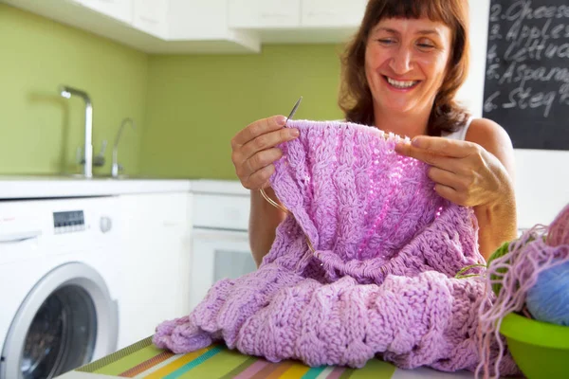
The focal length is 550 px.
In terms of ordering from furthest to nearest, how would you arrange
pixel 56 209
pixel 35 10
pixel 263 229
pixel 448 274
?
pixel 35 10
pixel 56 209
pixel 263 229
pixel 448 274

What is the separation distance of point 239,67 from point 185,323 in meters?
2.47

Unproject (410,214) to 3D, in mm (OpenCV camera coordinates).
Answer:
(168, 34, 740)

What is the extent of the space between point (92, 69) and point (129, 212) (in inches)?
36.1

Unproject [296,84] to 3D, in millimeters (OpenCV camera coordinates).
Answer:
(61, -540, 2855)

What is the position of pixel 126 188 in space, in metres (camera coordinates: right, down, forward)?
(-0.57, -0.01, 1.99)

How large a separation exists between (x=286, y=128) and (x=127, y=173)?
235 cm

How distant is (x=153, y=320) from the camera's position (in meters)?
2.26

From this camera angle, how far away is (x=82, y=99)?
253cm

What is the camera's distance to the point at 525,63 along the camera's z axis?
223 cm

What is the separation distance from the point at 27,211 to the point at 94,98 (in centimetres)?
122

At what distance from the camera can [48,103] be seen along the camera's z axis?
2.31 metres

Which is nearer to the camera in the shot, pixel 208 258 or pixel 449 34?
pixel 449 34

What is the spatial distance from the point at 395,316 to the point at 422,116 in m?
0.71

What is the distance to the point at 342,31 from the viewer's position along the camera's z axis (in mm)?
2531

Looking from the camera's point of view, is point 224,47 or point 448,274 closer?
point 448,274

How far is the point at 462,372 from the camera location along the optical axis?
1.80ft

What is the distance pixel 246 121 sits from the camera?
9.64ft

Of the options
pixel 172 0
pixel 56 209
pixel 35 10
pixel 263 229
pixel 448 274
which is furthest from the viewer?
pixel 172 0

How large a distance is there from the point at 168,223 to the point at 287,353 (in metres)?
1.80

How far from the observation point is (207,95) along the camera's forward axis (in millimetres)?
2992

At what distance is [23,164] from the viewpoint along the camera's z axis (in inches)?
86.8
